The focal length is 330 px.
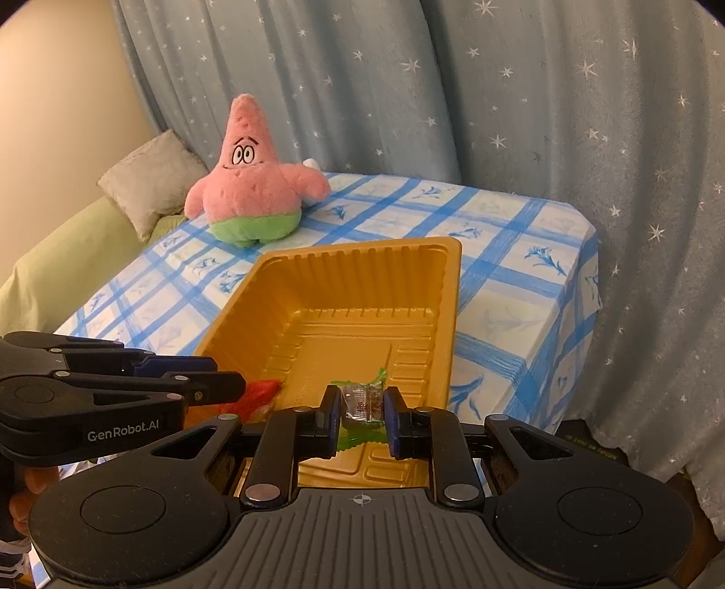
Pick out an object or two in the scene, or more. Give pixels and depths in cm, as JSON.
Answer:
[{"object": "orange plastic tray", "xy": [375, 271], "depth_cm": 33.1}, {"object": "pillow", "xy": [150, 181], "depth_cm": 115.3}, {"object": "pink starfish plush", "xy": [254, 185], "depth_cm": 45.9}]

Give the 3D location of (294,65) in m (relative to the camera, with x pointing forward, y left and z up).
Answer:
(0.635, 0.160, 0.588)

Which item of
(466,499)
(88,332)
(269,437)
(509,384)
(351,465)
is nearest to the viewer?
(466,499)

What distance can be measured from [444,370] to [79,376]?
0.194m

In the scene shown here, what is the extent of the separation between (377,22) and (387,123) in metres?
0.205

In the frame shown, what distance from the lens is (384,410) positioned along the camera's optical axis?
123mm

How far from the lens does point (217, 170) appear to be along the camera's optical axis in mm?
474

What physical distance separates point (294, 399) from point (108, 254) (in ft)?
4.636

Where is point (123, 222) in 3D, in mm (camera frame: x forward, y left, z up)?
(1188, 1054, 403)

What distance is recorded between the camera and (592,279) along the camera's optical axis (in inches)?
16.23

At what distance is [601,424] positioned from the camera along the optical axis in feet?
2.497

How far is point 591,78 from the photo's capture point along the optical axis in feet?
1.022

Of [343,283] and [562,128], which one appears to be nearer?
[343,283]

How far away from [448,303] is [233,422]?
0.607 ft

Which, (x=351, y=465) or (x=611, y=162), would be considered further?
(x=611, y=162)

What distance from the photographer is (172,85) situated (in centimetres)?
102.8

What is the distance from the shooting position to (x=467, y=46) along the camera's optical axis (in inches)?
16.76

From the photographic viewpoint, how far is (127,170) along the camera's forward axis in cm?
111.7
